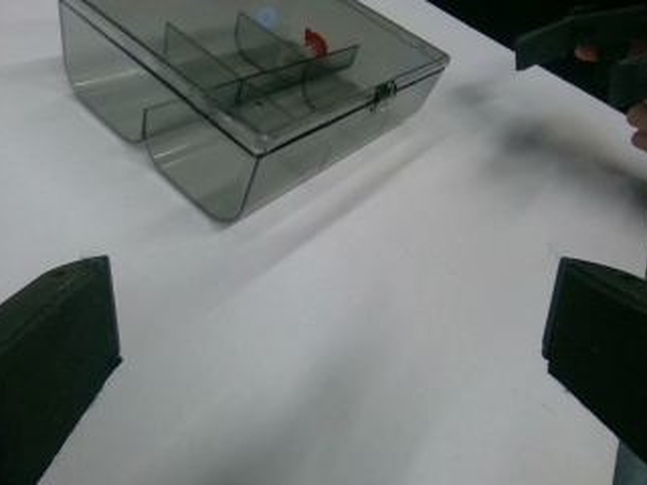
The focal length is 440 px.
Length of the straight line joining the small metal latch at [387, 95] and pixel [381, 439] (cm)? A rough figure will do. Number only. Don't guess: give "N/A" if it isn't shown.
17
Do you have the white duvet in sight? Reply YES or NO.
NO
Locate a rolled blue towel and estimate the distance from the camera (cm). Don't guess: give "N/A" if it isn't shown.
N/A
